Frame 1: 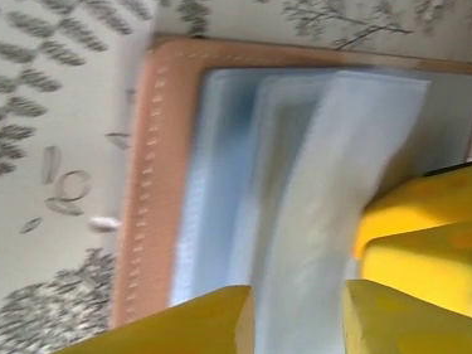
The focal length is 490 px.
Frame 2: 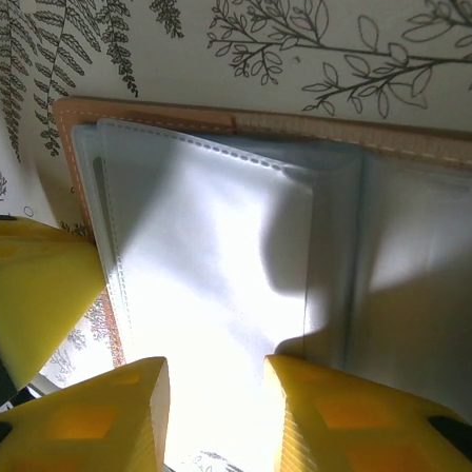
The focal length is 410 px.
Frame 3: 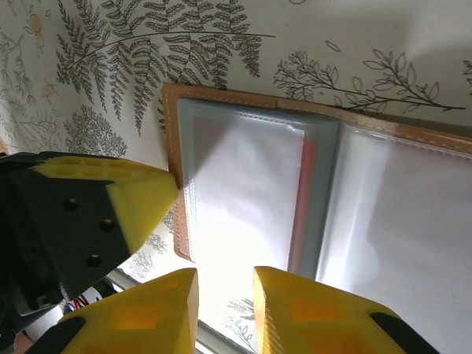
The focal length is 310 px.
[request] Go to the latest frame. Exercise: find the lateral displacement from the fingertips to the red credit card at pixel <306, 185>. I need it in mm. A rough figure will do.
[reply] Close to 30 mm right.
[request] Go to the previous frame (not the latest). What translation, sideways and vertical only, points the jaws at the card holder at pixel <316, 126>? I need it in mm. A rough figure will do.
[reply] The move is 17 mm right and 55 mm up.
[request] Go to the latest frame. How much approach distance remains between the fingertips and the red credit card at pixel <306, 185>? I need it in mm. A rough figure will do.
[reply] Around 28 mm forward.
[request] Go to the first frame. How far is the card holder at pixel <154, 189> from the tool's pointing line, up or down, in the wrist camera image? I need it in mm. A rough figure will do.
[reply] That's 14 mm up, gripper frame.
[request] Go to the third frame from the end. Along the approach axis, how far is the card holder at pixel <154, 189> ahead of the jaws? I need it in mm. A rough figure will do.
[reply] Close to 18 mm.
